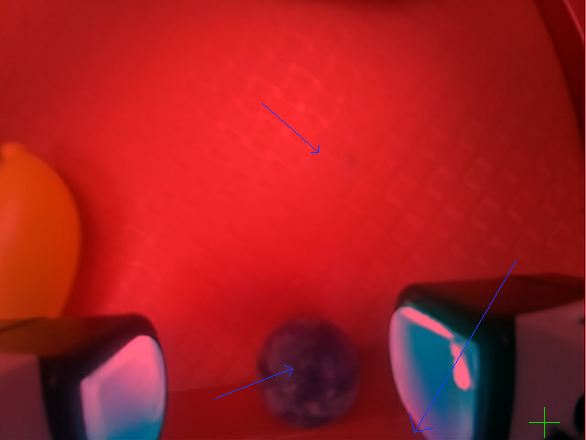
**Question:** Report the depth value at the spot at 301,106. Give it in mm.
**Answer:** approx. 88 mm

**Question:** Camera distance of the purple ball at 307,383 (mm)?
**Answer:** approx. 66 mm

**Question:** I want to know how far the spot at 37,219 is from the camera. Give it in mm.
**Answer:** approx. 73 mm

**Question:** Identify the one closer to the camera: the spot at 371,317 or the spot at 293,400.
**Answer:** the spot at 293,400

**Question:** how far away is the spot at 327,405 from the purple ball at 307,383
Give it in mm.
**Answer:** approx. 6 mm

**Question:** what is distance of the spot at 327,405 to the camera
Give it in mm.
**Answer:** approx. 65 mm

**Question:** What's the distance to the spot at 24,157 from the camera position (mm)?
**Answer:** approx. 78 mm

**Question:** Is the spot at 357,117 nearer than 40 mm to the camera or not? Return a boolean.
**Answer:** false

